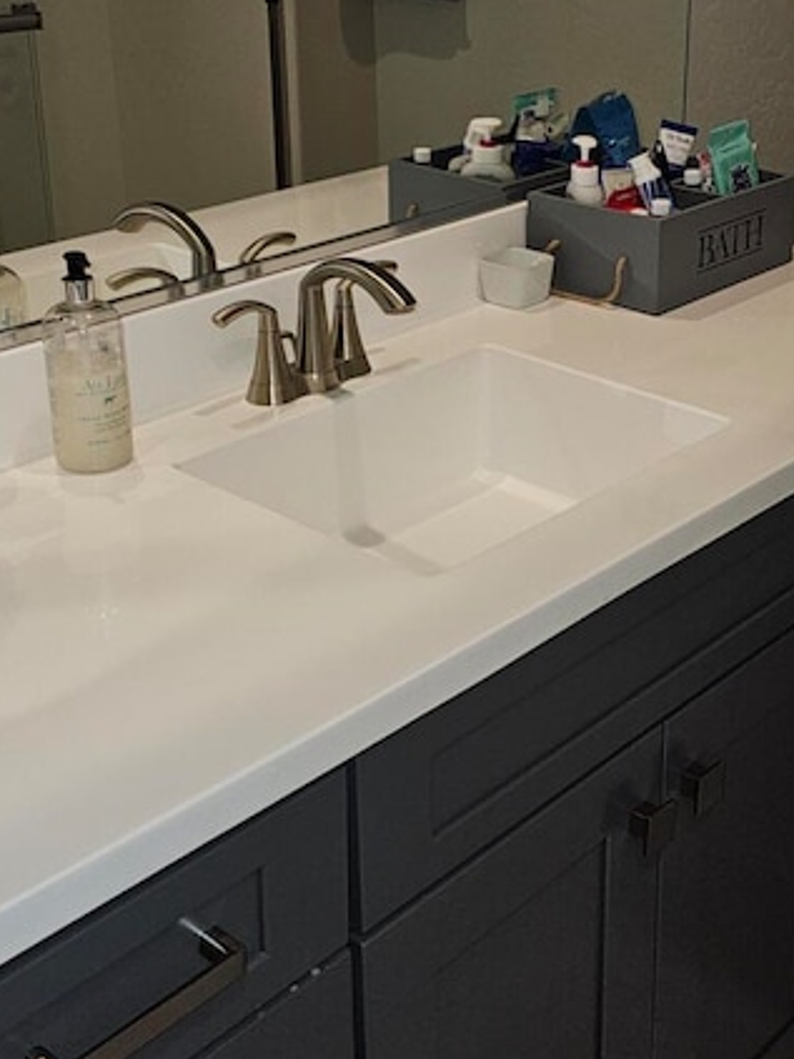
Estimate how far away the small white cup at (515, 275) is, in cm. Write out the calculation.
Edge pixels: (478, 278), (553, 278)
Physical size ≈ 8.5 cm
Apparent size = 553 - 478 = 75 px
Focal length ≈ 1610 px
Distance = focal length * physical size / apparent size = 1610 * 8.5 / 75 = 182.5 cm
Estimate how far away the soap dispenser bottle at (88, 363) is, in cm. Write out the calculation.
Edge pixels: (74, 250), (97, 477)
Physical size ≈ 19.4 cm
Apparent size = sqrt((97 - 74)^2 + (477 - 250)^2) = 228 px
Distance = focal length * physical size / apparent size = 1610 * 19.4 / 228 = 137.0 cm
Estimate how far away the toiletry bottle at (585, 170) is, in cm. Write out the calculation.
Edge pixels: (585, 135), (584, 205)
Physical size ≈ 8.3 cm
Apparent size = sqrt((585 - 584)^2 + (205 - 135)^2) = 70 px
Distance = focal length * physical size / apparent size = 1610 * 8.3 / 70 = 190.9 cm
